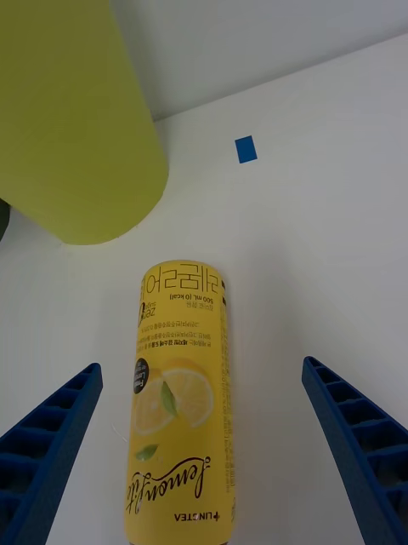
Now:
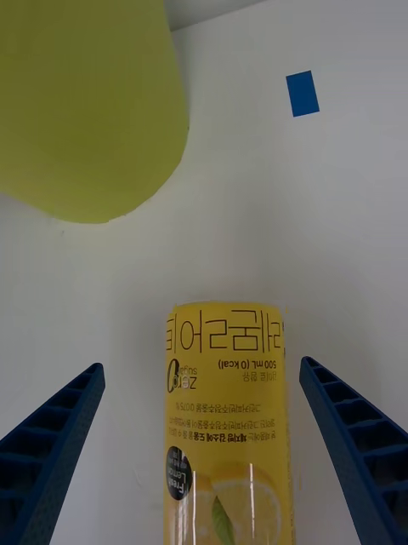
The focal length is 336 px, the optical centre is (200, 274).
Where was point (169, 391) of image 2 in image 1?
[138, 326]
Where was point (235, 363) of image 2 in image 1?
[181, 295]
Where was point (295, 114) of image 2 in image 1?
[241, 161]
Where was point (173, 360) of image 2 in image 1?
[142, 304]
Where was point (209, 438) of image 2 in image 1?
[161, 344]
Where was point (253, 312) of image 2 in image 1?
[196, 266]
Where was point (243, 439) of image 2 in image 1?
[185, 343]
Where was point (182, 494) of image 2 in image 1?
[142, 386]
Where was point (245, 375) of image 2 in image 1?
[188, 303]
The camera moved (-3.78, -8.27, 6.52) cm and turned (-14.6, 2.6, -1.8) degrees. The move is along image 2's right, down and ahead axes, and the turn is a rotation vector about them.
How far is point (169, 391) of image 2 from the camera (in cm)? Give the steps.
Match in image 1: (138, 326)
Lens distortion: small
Without the rotation = (138, 326) rotated by (14.6, -2.6, 1.8) degrees = (122, 238)
Shift in y = 238 − 391 = -153 px
Pixels from centre = 238 − 274 = -36 px
Depth = (focal length × move down − pixels from centre × move ahead) ÷ shift = (336 × (-8.27) − (-36) × 6.52) ÷ (-153) = (-2778.72 − (-234.72)) ÷ (-153) = -2544 ÷ (-153) = 16.6 cm
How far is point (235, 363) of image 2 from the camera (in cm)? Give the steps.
Match in image 1: (181, 295)
Lens distortion: small
Without the rotation = (181, 295) rotated by (14.6, -2.6, 1.8) degrees = (166, 208)
Shift in y = 208 − 363 = -155 px
Pixels from centre = 208 − 274 = -66 px
Depth = (focal length × move down − pixels from centre × move ahead) ÷ shift = (336 × (-8.27) − (-66) × 6.52) ÷ (-155) = (-2778.72 − (-430.32)) ÷ (-155) = -2348.4 ÷ (-155) = 15.2 cm
